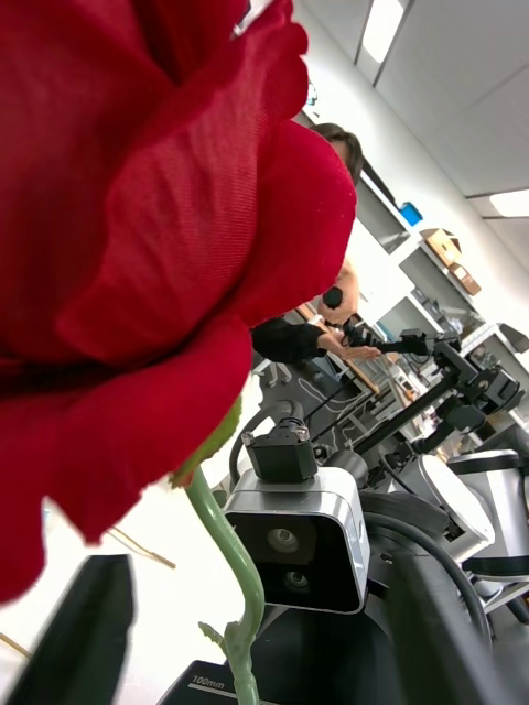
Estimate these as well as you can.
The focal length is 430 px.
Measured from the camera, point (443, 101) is 3.86 m away.
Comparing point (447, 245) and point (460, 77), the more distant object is point (447, 245).
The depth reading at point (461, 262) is 4.57 m.
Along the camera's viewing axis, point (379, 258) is 2.82 m out.
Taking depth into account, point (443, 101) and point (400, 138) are 0.78 m apart.
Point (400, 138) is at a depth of 4.62 m.
